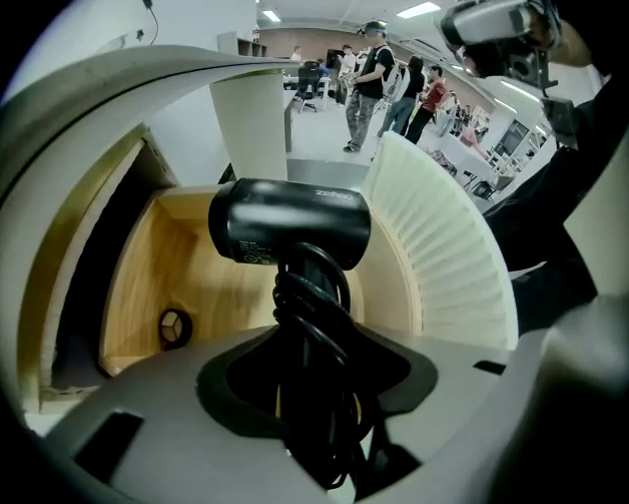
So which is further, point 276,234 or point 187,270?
point 187,270
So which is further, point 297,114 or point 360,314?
point 297,114
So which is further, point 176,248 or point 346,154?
point 346,154
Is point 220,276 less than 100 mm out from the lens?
nope
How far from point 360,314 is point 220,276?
212 mm
